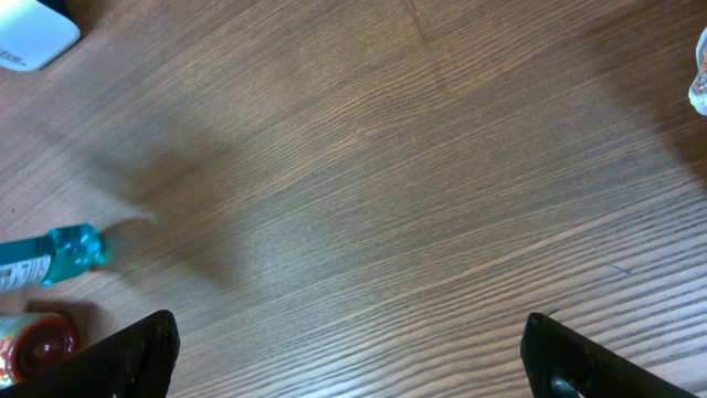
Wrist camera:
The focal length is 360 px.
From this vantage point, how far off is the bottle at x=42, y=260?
approximately 300mm
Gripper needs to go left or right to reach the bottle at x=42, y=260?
left
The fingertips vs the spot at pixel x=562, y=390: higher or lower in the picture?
higher
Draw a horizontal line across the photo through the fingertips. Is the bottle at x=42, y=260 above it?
yes
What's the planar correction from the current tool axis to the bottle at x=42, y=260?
261mm to the left, 101mm down
